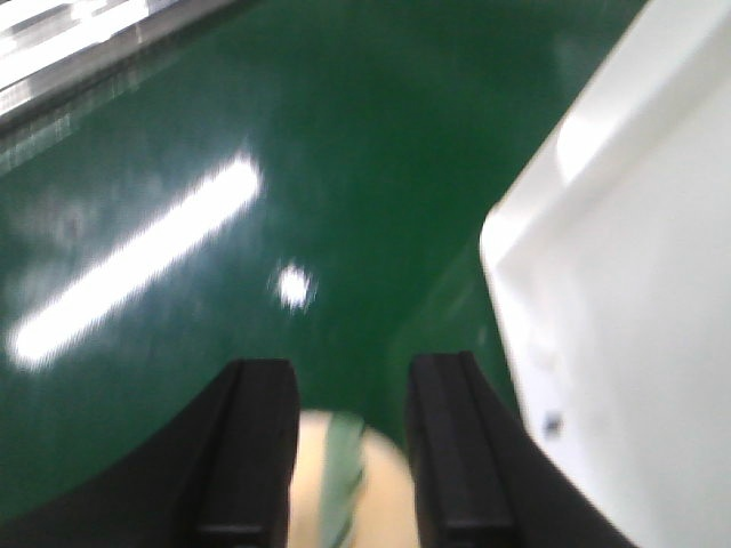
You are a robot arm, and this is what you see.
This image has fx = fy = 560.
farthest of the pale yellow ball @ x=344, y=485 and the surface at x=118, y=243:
surface at x=118, y=243
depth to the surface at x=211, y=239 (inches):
10.9
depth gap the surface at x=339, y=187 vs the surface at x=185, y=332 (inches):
2.0
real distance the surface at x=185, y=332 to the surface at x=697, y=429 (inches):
8.0
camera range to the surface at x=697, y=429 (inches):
7.6
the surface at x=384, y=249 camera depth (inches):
11.3
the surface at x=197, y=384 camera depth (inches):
9.7
